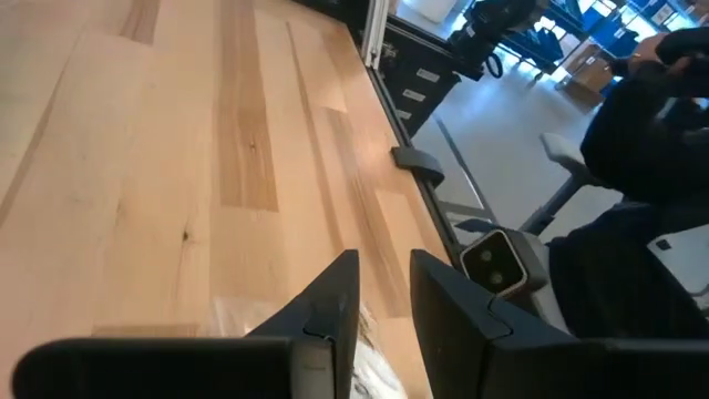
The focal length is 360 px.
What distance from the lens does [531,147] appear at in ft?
10.513

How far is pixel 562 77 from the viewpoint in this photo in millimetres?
4981

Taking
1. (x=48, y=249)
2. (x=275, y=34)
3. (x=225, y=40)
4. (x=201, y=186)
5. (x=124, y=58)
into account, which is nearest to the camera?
(x=48, y=249)

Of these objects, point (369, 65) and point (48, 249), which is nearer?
point (48, 249)

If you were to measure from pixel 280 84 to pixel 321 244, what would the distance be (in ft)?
0.576

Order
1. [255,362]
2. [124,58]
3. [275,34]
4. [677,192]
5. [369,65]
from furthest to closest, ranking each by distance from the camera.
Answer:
[677,192] → [369,65] → [275,34] → [124,58] → [255,362]

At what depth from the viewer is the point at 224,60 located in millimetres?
318

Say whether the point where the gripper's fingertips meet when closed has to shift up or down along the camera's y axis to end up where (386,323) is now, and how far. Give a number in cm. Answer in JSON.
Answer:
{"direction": "down", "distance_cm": 5.6}

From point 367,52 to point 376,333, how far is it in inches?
14.40

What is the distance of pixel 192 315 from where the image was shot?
17.2 centimetres

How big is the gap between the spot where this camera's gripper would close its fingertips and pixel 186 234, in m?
0.136

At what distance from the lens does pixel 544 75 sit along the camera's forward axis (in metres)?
5.202

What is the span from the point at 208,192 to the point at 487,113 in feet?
11.068

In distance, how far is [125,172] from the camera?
0.663ft

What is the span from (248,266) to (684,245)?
2.430ft

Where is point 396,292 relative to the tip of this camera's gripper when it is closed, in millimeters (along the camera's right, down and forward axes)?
(17, 42, 135)

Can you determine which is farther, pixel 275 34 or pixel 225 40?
pixel 275 34

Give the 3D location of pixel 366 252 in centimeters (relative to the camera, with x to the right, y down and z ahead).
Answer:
(0.7, 3.5, 25.4)

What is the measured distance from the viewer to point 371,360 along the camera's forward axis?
0.200m

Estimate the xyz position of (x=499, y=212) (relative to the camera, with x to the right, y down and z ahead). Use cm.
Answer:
(85.6, 5.7, 215.5)

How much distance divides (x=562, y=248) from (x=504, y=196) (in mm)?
1686

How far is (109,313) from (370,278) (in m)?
0.145

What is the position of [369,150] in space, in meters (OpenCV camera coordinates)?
(0.012, -0.050, 0.339)

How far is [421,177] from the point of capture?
14.01 inches

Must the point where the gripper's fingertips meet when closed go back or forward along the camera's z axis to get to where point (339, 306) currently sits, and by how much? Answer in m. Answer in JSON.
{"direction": "back", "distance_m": 0.041}

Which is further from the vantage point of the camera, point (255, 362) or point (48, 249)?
point (48, 249)

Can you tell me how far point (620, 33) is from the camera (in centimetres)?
453.6
